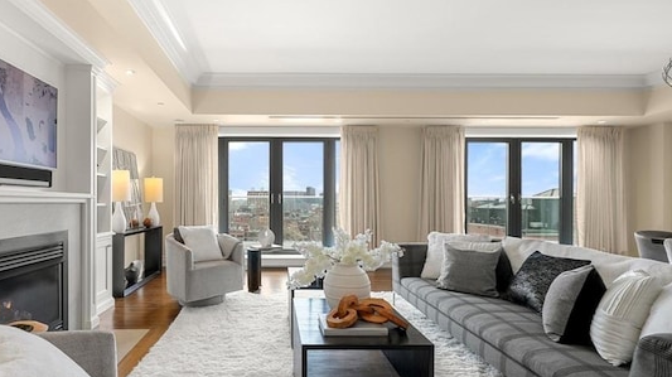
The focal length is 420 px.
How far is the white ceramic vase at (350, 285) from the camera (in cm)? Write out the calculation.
Edge pixels: (323, 286), (370, 286)
Physical size ~ 27.7 cm
Size in pixels = 370 - 323 = 47 px
Depth = focal length * physical size / size in pixels = 420 * 27.7 / 47 = 247.5 cm
